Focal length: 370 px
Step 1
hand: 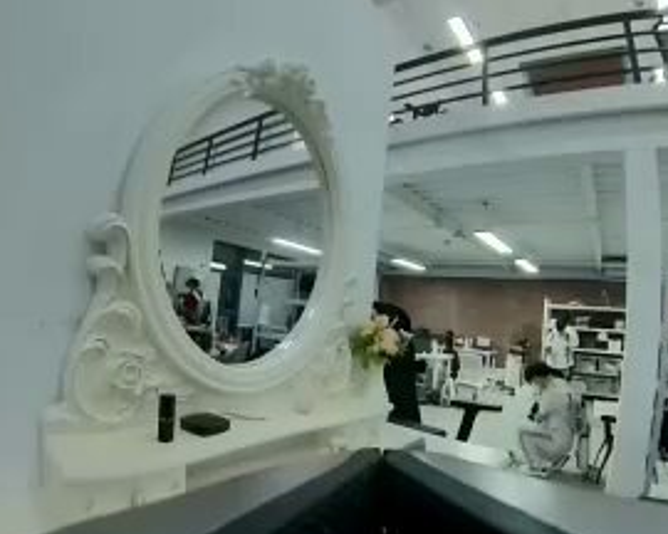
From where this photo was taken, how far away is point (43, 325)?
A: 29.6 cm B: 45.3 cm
B
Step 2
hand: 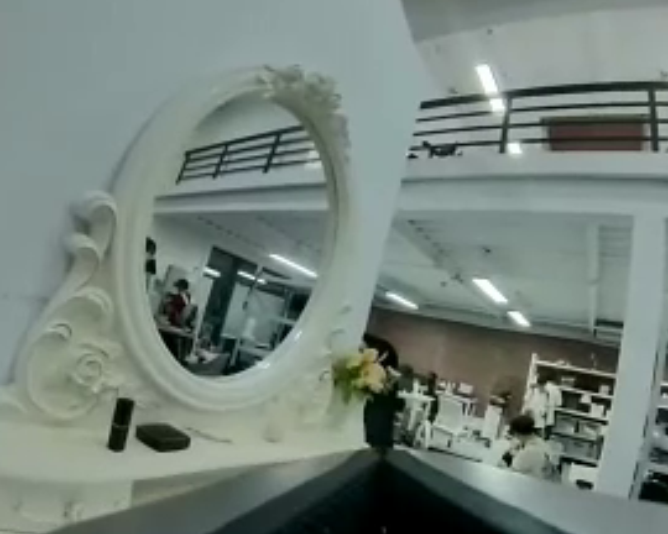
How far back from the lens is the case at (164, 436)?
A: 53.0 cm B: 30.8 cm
A
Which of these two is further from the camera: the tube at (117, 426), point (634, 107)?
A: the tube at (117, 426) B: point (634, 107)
B
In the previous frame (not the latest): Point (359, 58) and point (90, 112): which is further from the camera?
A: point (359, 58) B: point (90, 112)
A
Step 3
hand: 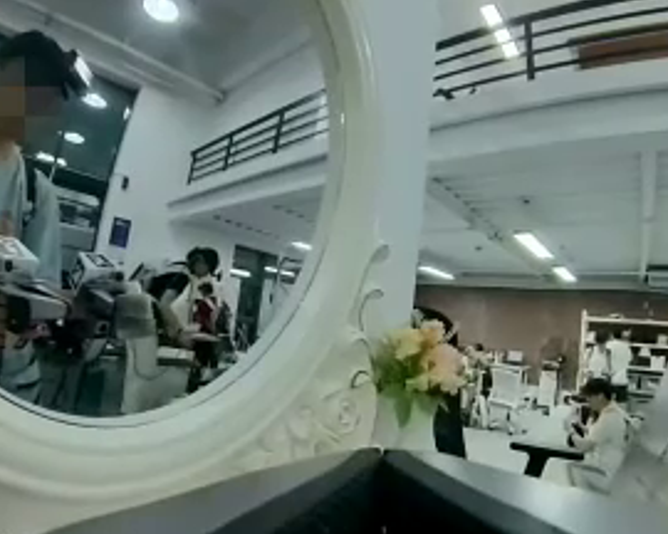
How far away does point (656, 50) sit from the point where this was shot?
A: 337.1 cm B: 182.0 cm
B
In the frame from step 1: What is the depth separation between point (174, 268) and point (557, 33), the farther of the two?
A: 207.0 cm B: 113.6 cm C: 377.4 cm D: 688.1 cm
A
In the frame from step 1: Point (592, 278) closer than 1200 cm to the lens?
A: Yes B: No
A
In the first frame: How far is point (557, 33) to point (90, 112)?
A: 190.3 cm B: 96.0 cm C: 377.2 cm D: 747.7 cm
C
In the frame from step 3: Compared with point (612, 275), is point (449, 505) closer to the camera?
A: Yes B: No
A
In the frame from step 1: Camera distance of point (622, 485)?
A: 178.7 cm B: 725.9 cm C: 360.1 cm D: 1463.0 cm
A
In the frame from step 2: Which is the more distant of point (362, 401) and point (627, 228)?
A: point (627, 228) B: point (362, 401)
A
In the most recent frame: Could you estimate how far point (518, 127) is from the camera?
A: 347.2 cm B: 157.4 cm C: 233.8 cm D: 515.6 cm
C
